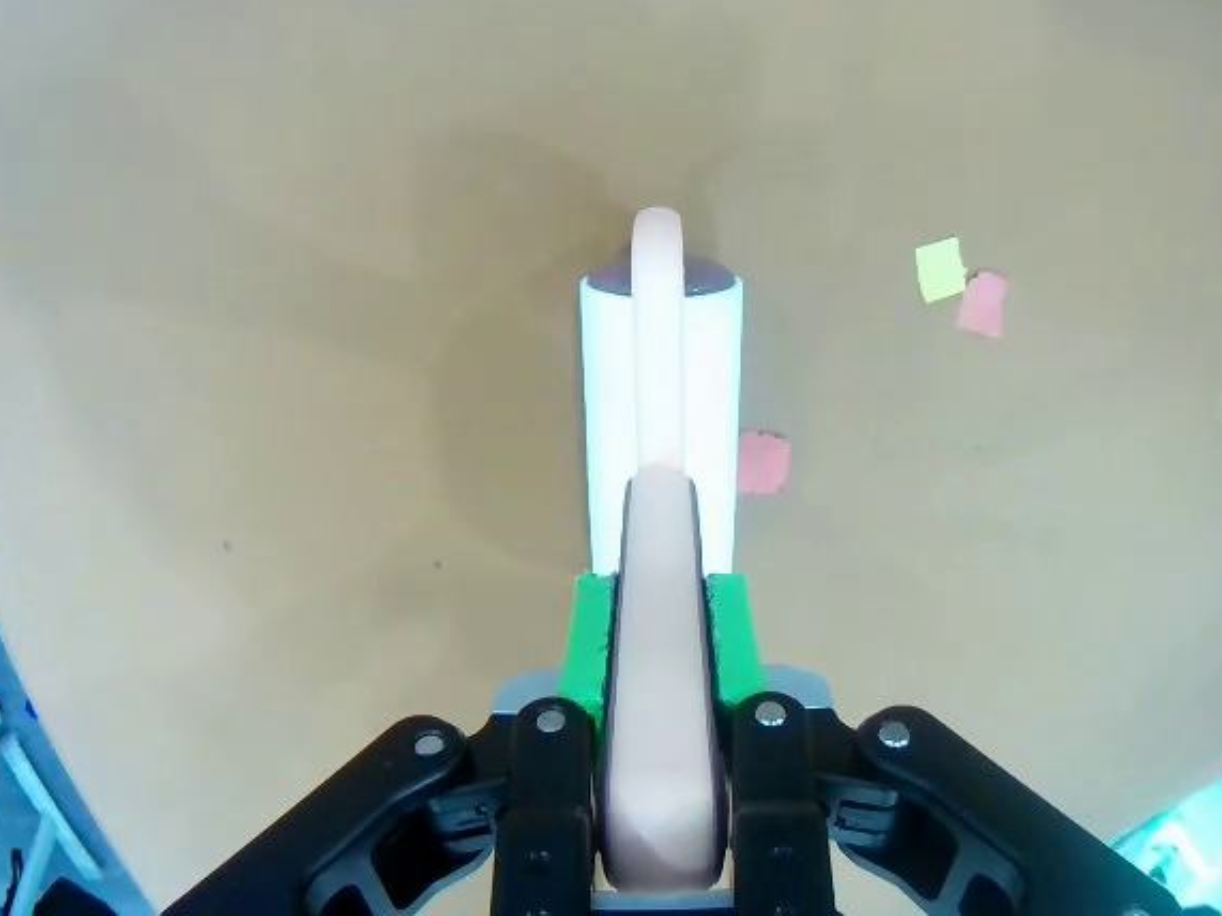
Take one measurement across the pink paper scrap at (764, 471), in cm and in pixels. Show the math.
True span ≈ 2.2 cm
Opposite edges: (763, 494), (766, 432)
Apparent span = √((766 − 763)² + (494 − 432)²) = 62 px
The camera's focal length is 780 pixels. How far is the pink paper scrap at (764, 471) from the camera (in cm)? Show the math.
Distance from the camera = focal length × true span ÷ apparent span = 780 × 2.2 ÷ 62 = 27.7 cm
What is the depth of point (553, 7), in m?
0.198
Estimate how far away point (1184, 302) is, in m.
0.291
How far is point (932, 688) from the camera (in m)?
0.336
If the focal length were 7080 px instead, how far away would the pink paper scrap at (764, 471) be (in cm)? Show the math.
Distance from the camera = focal length × true span ÷ apparent span = 7080 × 2.2 ÷ 62 = 251.2 cm
